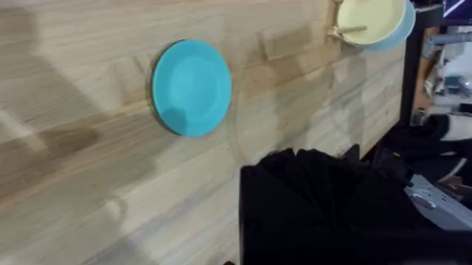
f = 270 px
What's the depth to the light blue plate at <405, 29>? Approx. 20.9 inches
